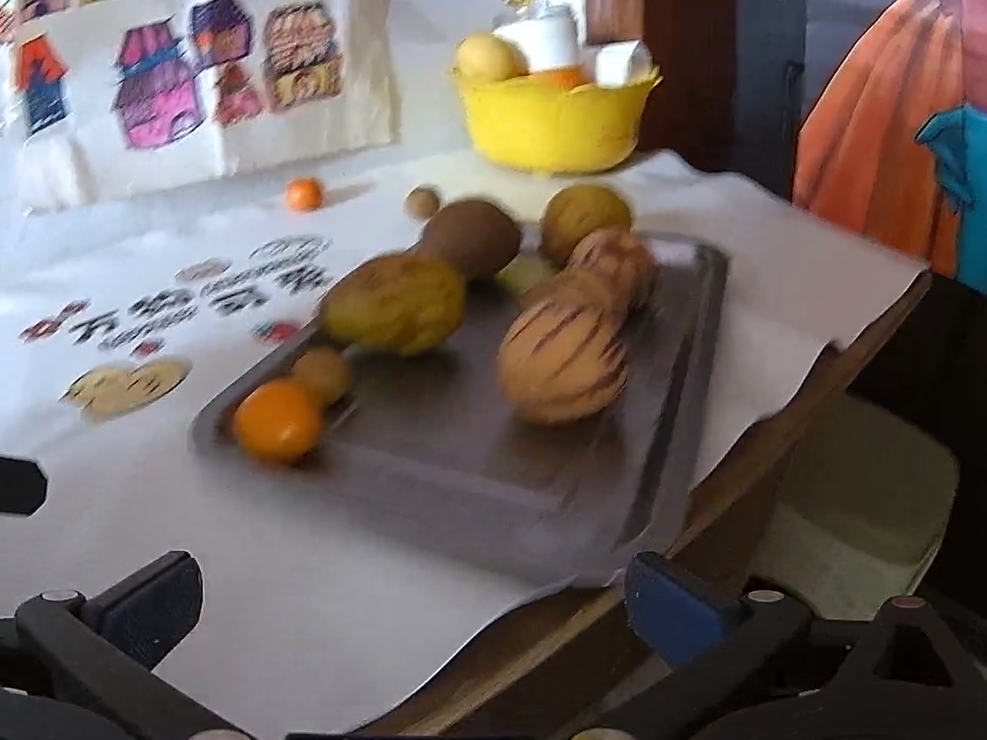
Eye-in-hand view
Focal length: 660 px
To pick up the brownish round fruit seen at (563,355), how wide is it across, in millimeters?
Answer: 52 millimetres
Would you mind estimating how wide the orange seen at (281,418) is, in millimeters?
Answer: 35 millimetres
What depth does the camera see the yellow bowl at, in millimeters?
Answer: 540 millimetres
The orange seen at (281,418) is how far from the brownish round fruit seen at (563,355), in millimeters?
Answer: 113 millimetres
